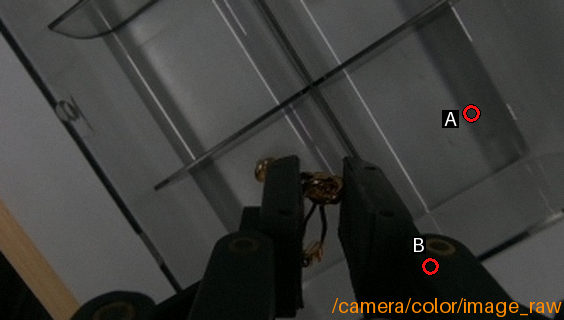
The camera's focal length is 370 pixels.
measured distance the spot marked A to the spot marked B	3.4 inches
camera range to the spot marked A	5.2 inches
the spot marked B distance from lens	2.5 inches
